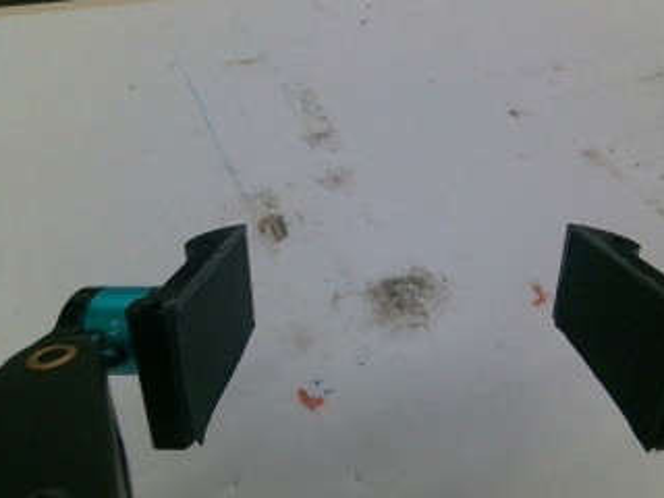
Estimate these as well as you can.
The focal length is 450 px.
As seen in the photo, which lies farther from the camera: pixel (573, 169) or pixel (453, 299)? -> pixel (573, 169)
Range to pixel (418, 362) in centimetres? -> 15.6 centimeters
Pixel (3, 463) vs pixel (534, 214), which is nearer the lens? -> pixel (3, 463)
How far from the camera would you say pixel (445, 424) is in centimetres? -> 14.1 centimeters
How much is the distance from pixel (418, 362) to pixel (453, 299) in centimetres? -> 3.1 centimeters
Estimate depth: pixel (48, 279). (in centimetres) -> 18.1 centimeters
